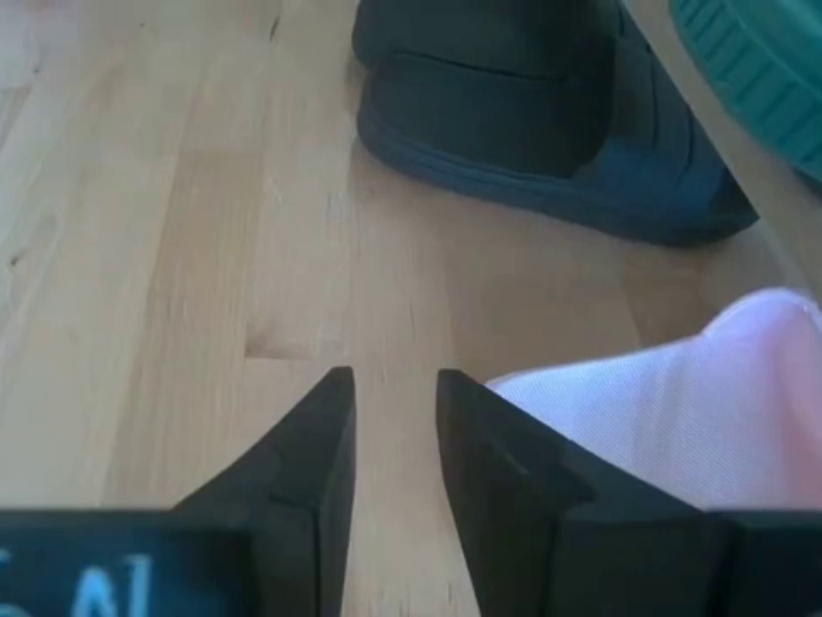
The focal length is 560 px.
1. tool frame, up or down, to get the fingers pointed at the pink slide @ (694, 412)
down
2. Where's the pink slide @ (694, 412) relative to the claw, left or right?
right
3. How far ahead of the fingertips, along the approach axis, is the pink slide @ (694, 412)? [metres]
0.105
